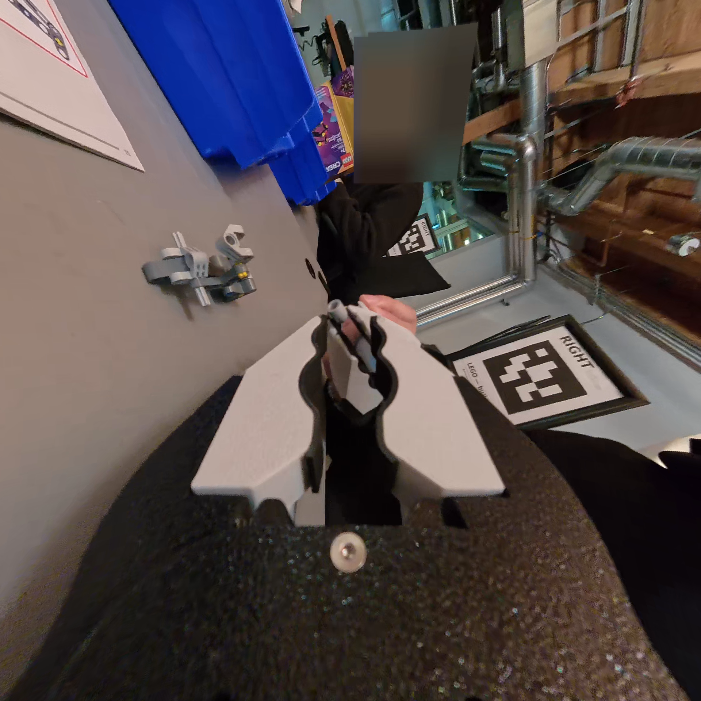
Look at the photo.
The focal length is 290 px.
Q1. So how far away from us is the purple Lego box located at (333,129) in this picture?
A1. ~21.7 inches

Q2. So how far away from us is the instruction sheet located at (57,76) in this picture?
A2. ~5.2 inches

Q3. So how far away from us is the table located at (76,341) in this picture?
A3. ~4.0 inches

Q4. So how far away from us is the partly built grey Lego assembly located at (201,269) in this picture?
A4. ~5.8 inches

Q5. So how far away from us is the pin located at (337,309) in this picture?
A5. ~5.8 inches

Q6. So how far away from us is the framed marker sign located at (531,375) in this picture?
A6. ~25.7 inches

